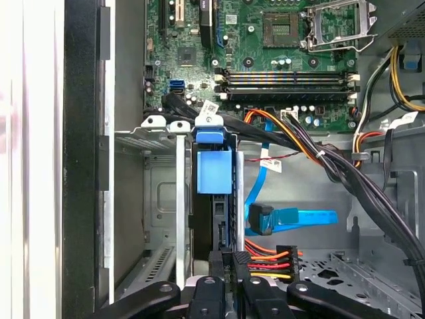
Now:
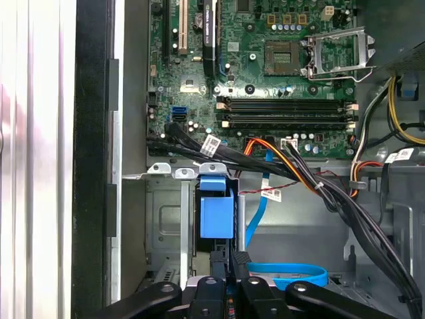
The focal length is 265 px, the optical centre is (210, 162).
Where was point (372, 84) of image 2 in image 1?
[374, 56]
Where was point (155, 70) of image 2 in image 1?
[152, 43]
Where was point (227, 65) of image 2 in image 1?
[225, 37]
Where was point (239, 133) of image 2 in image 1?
[238, 106]
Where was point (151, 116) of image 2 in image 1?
[148, 90]
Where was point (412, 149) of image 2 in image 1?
[416, 113]
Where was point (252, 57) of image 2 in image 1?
[250, 29]
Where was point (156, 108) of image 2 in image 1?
[153, 82]
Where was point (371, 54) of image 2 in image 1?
[372, 21]
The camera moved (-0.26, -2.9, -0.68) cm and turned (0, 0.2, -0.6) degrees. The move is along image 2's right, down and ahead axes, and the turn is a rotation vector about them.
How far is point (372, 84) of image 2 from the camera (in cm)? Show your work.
Match in image 1: (374, 56)
Lens distortion: small
With the camera's turn undone = (374, 56) rotated by (0, -0.2, 0.6) degrees = (374, 58)
Shift in y = 58 - 84 = -26 px
Pixels from centre = 58 - 162 = -104 px
Depth = (focal length · move down - pixels from centre · move ahead) / shift = (265 · (-2.9) - (-104) · (-0.68)) / (-26) = (-768.5 - 70.72) / (-26) = -839.22 / (-26) = 32.3 cm
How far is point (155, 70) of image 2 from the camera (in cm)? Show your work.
Match in image 1: (152, 43)
Lens distortion: small
With the camera's turn undone = (152, 43) rotated by (0, -0.2, 0.6) degrees = (152, 42)
Shift in y = 42 - 70 = -28 px
Pixels from centre = 42 - 162 = -120 px
Depth = (focal length · move down - pixels from centre · move ahead) / shift = (265 · (-2.9) - (-120) · (-0.68)) / (-28) = (-768.5 - 81.6) / (-28) = -850.1 / (-28) = 30.4 cm
